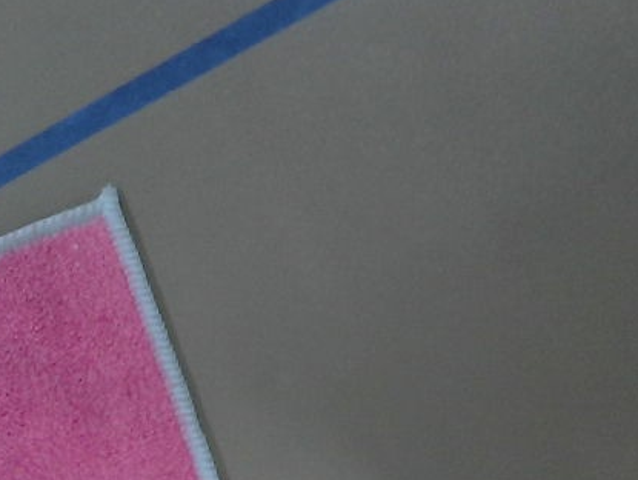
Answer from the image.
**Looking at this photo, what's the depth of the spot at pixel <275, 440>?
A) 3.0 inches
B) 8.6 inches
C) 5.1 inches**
B) 8.6 inches

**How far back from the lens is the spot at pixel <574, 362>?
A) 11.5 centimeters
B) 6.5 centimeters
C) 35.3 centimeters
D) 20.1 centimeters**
D) 20.1 centimeters

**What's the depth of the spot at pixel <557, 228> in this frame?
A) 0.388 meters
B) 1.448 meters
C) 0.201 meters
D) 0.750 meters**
C) 0.201 meters

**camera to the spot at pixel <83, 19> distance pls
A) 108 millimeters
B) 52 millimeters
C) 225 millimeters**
C) 225 millimeters

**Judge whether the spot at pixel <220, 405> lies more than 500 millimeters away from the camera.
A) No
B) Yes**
A) No

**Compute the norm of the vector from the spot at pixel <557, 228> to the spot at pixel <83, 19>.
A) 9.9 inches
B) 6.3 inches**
B) 6.3 inches

